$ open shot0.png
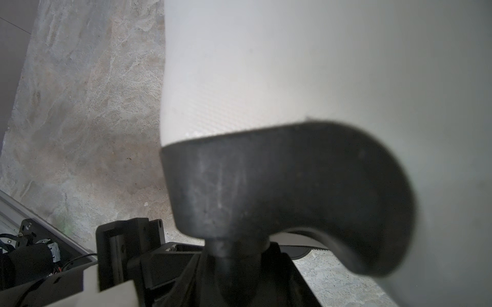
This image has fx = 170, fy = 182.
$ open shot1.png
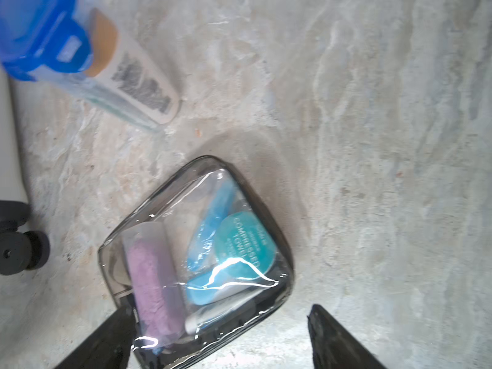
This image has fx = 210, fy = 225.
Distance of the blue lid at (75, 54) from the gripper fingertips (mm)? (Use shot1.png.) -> 180 mm.
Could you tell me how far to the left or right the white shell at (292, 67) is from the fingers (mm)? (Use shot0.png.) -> Right: 16 mm.
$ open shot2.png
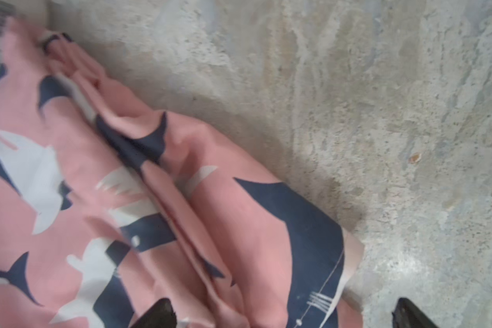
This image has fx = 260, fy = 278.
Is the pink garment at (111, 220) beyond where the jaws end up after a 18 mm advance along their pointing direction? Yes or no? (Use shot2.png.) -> Yes.
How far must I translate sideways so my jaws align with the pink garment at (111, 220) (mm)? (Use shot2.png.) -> Left: 81 mm.
